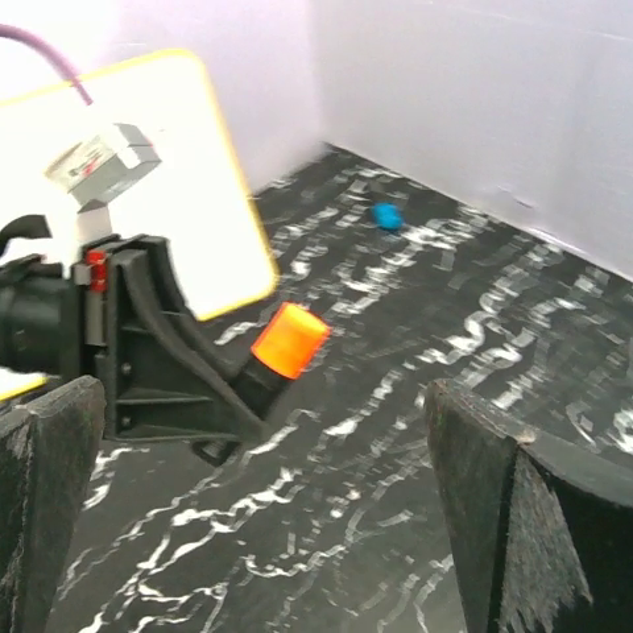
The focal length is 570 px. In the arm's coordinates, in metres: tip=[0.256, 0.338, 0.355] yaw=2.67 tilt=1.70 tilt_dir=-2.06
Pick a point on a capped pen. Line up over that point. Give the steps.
Capped pen: at (289, 342)
Going straight down, the gripper lands: below the image
Offset right in the image ≈ -0.004 m
Offset up in the image ≈ 0.111 m
Image right, in the arm's axes = (cos(yaw), sin(yaw)) = (cos(2.67), sin(2.67)) = (-0.891, 0.454)
Image up, in the arm's axes = (-sin(yaw), cos(yaw)) = (-0.454, -0.891)
Move = offset right * image right + offset up * image up = -0.004 * (-0.891, 0.454) + 0.111 * (-0.454, -0.891) = (-0.047, -0.101) m
Target = tip + move = (0.256, 0.338) + (-0.047, -0.101) = (0.209, 0.237) m
Distance to move = sqrt((-0.047)^2 + (-0.101)^2) = 0.111 m
Lined up before the move (within 0.02 m)? 0.111 >= 0.02, so no
